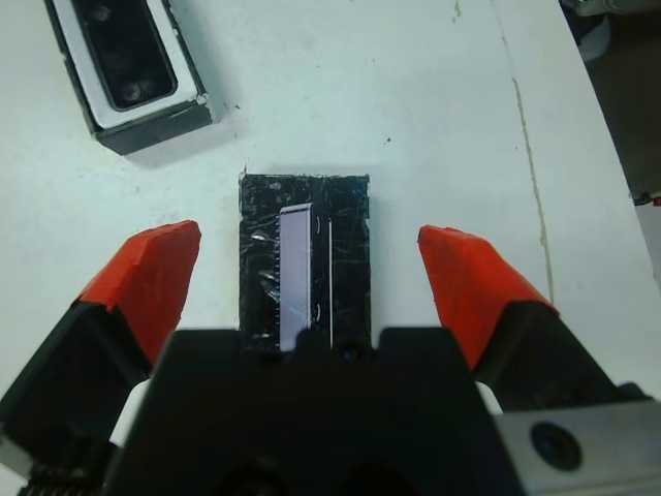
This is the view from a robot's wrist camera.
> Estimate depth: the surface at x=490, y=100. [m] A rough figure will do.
Close to 0.16m.
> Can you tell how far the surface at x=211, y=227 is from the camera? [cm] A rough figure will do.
16cm from the camera.
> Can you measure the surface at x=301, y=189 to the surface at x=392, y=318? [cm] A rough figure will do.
About 8cm, straight-line.
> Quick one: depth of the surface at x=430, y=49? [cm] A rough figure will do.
It's roughly 16cm from the lens.
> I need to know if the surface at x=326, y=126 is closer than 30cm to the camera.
Yes.
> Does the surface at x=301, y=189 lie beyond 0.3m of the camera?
No.
